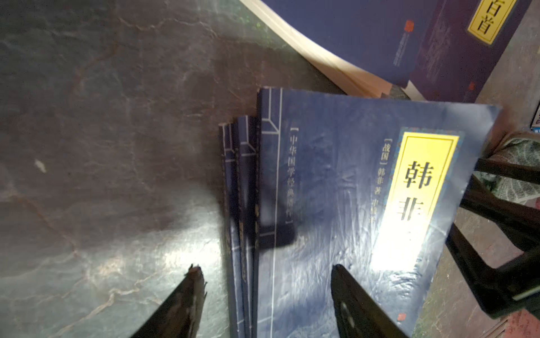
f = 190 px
If the centre marker had to be moved to sit on the book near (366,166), should the marker go right or left?
right
From which side should air be blown at the book to move it toward the photo's middle, left or right?
right
